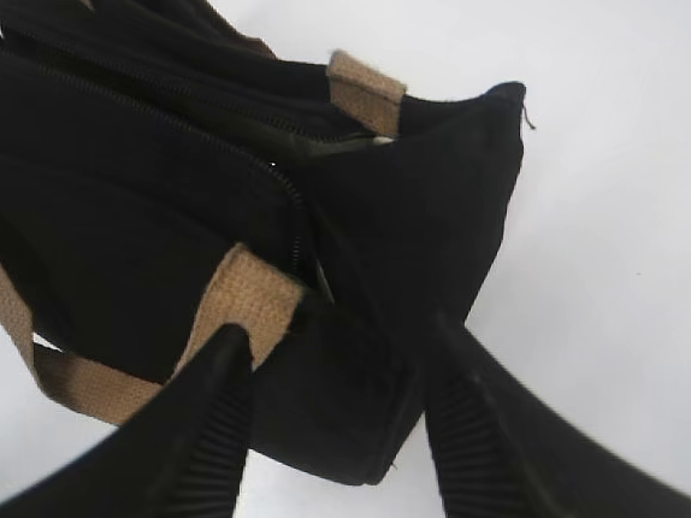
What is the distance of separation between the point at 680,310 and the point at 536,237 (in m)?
0.087

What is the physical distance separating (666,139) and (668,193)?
0.035 m

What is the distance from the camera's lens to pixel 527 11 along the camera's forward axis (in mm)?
384

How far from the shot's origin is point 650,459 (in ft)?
1.036

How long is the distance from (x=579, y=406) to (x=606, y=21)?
0.243m

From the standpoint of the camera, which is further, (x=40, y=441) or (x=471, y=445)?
(x=40, y=441)

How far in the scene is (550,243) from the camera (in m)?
0.347

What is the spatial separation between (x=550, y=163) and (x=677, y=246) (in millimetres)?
85

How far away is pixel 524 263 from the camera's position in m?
0.345

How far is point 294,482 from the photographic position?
32.2 cm

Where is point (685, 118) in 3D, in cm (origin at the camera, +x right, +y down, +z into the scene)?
(20.7, -8.6, 36.1)

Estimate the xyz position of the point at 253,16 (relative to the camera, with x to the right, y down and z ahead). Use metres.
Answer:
(-0.061, -0.162, 0.393)

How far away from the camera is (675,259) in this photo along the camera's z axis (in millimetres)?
341

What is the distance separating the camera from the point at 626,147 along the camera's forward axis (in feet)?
1.177

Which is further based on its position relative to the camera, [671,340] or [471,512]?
[671,340]

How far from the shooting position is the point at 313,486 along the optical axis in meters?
0.321

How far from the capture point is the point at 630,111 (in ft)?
1.195

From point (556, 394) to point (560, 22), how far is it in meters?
0.234

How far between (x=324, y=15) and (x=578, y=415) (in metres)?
0.291

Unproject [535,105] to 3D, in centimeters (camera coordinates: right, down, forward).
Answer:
(11.8, -9.6, 36.8)
